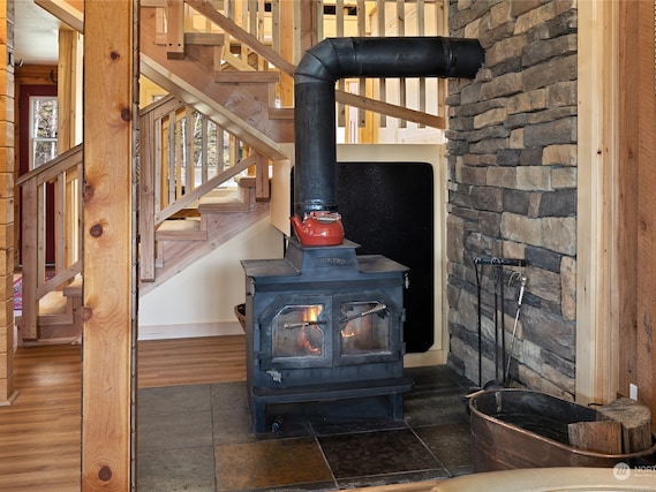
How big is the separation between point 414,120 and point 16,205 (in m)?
5.56

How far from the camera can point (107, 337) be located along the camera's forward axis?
2.09 m

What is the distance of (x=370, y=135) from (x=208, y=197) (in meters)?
2.05

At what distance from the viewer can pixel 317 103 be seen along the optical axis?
3.39 meters

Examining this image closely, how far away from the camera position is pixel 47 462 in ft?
9.37

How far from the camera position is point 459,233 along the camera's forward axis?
4.04m

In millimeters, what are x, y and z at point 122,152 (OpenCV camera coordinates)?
(-635, -289, 2078)

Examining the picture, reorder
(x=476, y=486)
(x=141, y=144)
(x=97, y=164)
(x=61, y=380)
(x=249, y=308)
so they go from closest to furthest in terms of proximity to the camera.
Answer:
(x=476, y=486) → (x=97, y=164) → (x=249, y=308) → (x=61, y=380) → (x=141, y=144)

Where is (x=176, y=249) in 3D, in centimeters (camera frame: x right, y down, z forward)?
(-117, 3, 520)

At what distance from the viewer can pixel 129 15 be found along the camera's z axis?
2.08 metres

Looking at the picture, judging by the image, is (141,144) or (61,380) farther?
(141,144)

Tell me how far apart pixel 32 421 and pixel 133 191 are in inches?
73.0

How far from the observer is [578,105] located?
2.75 meters

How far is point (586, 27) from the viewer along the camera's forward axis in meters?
2.66

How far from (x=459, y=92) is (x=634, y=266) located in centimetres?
182

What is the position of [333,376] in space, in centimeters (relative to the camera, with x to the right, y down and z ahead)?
(3, 63, 322)

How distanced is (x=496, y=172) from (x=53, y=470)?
252cm

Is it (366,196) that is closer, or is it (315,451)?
(315,451)

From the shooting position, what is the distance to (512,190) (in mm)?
3341

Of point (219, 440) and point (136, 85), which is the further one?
point (219, 440)

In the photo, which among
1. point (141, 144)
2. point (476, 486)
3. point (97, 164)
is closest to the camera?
point (476, 486)

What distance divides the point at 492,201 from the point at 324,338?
1182 millimetres

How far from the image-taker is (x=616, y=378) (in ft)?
8.63
